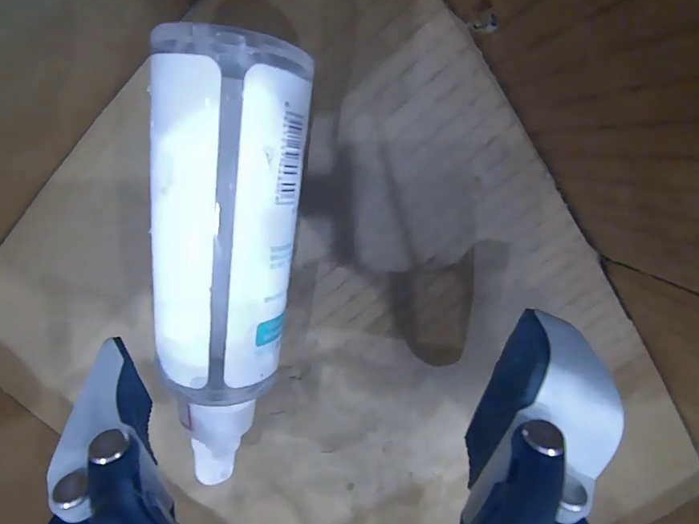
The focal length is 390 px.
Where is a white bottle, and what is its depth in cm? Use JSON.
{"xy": [230, 94], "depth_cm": 7.9}
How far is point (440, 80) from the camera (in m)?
0.112
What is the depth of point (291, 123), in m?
0.088
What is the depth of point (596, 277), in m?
0.137
